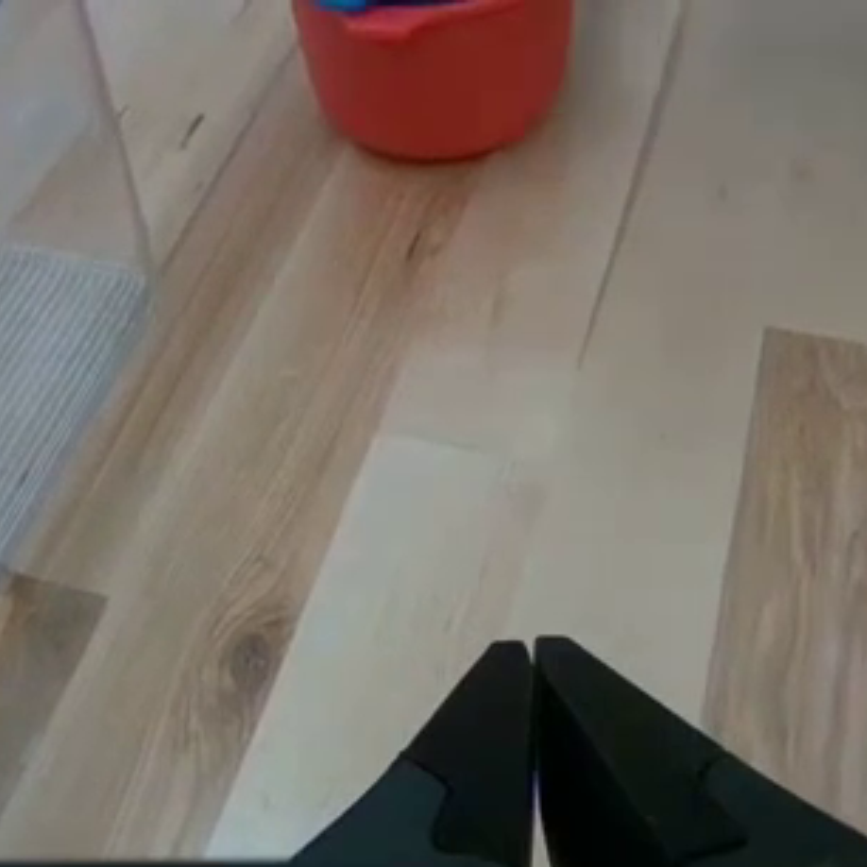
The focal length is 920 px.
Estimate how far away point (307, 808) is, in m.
0.179
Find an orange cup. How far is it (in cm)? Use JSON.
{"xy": [437, 75], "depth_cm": 23.6}
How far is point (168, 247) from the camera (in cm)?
25.8
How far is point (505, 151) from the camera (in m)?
0.271
